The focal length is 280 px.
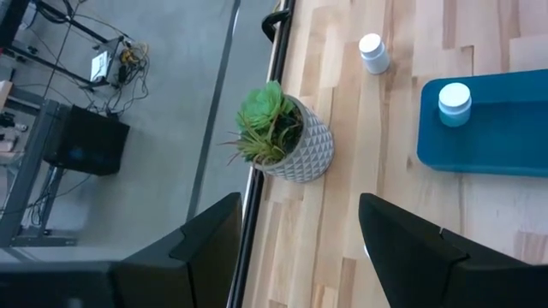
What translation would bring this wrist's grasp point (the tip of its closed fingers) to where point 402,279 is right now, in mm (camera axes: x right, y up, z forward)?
(25, -15, -33)

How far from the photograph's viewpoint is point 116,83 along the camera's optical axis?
281.3 cm

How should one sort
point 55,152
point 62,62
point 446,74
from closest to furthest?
point 446,74 → point 55,152 → point 62,62

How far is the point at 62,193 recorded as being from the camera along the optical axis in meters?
2.88

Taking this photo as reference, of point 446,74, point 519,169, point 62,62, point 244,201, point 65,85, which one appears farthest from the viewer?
point 62,62

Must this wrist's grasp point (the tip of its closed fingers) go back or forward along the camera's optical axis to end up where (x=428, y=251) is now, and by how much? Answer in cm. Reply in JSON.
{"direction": "back", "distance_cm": 4.5}

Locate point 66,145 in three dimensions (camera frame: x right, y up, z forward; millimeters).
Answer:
(-1633, 92, 2133)

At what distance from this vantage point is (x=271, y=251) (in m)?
0.54

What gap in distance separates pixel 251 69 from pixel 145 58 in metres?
1.47

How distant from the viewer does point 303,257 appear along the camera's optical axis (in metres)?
0.50

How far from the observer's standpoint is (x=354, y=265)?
44.9cm

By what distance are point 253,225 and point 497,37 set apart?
0.53 meters

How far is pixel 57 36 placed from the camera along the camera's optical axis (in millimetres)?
3718

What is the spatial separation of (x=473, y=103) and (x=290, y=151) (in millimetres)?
289

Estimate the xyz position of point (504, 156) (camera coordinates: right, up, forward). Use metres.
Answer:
(0.319, 0.001, 0.383)

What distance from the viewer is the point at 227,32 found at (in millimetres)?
2222

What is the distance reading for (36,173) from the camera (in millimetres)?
2207

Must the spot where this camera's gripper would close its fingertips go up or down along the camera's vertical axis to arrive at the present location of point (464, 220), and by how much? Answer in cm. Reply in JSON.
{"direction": "down", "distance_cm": 7.1}

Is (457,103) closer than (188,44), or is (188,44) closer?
(457,103)

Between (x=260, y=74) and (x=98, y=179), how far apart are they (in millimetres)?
1909

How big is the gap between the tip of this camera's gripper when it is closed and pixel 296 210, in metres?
0.43

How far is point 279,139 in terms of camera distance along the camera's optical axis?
0.41 metres

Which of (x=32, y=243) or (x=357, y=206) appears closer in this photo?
(x=357, y=206)

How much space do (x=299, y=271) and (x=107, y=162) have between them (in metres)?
2.42

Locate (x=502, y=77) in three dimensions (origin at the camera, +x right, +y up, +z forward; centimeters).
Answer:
(29.6, 10.4, 35.8)

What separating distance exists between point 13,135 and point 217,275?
139.22 inches
